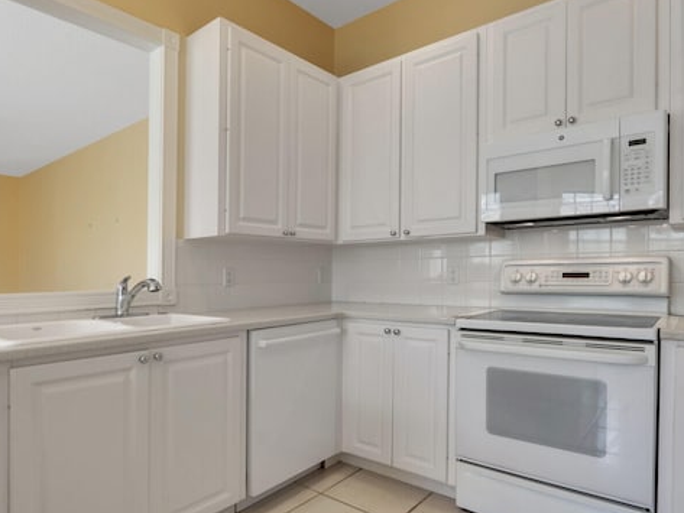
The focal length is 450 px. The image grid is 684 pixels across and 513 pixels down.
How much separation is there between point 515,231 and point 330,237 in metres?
1.09

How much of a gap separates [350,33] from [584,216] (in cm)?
222

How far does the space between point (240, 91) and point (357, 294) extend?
1576 mm

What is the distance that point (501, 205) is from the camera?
2.30 metres

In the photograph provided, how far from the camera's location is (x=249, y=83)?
233cm

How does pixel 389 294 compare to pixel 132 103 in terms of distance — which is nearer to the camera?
pixel 389 294

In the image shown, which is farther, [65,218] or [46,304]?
[65,218]

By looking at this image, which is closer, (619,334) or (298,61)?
(619,334)

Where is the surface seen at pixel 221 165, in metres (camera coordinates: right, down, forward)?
(-0.60, -0.46, 2.22)

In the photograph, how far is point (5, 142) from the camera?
17.2 ft

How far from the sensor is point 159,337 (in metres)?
1.64

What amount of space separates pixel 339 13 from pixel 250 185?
5.68ft

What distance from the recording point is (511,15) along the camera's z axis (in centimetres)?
249

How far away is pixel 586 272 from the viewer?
7.42 ft

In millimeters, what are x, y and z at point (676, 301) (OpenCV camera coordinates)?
(1553, 209, 2124)

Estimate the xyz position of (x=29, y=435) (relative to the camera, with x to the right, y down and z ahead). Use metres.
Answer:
(-0.94, 0.54, 1.33)

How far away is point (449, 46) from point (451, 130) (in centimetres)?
46

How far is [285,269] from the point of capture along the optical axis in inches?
116

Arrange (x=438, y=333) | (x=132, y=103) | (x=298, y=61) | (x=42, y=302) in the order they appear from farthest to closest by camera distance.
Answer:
(x=132, y=103), (x=298, y=61), (x=438, y=333), (x=42, y=302)

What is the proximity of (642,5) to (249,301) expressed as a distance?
242 cm

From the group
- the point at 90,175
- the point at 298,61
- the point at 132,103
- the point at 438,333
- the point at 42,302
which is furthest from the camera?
the point at 90,175

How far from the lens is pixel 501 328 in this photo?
196 centimetres

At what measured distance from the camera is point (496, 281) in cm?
260
